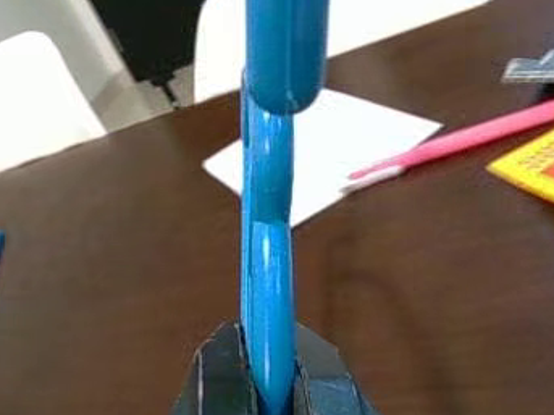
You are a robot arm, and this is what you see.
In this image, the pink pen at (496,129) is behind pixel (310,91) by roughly 265 mm.
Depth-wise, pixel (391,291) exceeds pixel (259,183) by 198 mm.
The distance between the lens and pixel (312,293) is 306 mm.
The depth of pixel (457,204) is 319 mm.
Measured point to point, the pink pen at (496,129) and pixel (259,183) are 286 mm apart.
